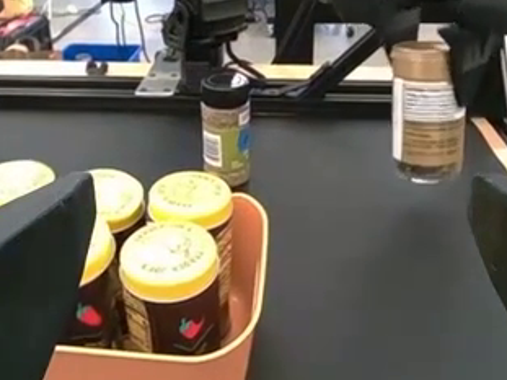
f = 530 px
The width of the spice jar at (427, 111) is 5.8 centimetres.
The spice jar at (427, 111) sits 43.1 centimetres from the camera.
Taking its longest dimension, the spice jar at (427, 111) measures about 12.0 centimetres.
